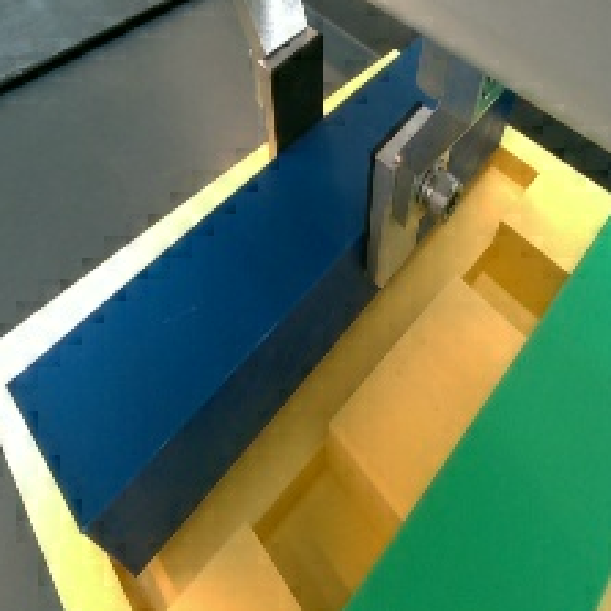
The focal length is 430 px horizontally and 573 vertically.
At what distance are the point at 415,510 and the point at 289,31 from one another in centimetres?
10.8

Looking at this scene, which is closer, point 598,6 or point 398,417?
point 598,6

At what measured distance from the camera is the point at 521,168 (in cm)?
19.6

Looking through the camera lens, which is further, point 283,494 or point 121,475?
point 283,494

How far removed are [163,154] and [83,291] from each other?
141mm

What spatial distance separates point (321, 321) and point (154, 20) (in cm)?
33.0

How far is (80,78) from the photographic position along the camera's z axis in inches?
12.97

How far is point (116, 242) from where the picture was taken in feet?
0.817

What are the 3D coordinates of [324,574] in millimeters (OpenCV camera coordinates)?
(6, 65, 138)

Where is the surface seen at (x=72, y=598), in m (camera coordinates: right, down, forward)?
(-0.063, 0.059, 0.116)

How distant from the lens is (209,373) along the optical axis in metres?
0.106

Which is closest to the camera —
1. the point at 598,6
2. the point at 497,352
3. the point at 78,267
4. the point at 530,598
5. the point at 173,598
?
the point at 598,6

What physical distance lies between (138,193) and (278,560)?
0.197 meters

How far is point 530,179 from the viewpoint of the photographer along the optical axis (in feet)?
0.640

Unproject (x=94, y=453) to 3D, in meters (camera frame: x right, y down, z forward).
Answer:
(-0.048, 0.025, 0.098)

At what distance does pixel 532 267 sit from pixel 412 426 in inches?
3.25

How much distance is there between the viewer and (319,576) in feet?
0.451

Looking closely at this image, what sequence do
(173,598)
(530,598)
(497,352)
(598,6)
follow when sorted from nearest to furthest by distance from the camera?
(598,6) → (530,598) → (173,598) → (497,352)

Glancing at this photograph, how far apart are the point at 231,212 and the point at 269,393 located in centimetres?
4.3

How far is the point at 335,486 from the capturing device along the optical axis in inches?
5.91

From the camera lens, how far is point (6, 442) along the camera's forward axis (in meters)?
0.136

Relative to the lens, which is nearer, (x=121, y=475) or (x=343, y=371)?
(x=121, y=475)

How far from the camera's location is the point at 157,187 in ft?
0.885
